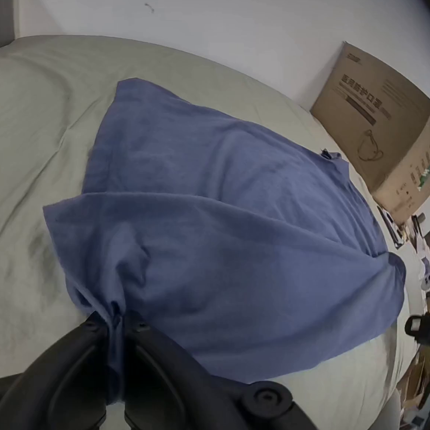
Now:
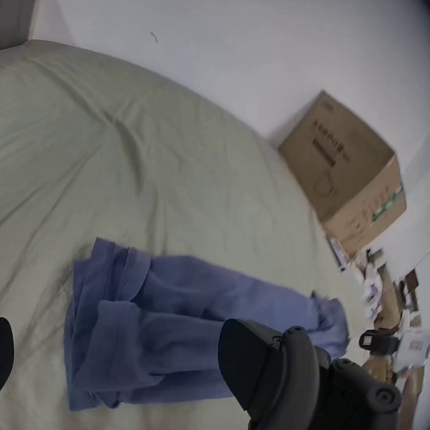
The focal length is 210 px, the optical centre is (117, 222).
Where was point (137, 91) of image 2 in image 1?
[136, 62]
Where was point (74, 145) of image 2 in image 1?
[41, 136]
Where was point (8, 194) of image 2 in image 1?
out of view
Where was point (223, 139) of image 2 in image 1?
[252, 104]
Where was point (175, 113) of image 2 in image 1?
[188, 79]
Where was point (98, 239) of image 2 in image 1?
moved
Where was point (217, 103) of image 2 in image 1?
[235, 69]
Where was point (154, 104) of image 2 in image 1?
[159, 72]
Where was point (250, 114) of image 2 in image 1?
[273, 76]
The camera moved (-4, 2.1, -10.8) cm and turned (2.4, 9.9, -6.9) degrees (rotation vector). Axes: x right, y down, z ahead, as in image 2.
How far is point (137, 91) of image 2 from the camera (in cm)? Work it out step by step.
In image 1: (136, 62)
Lens distortion: too large to triangulate
Depth by eye ~ 54.2 cm
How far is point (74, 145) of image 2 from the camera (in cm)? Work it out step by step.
In image 1: (41, 136)
Lens distortion: too large to triangulate
Depth by eye ~ 29.7 cm
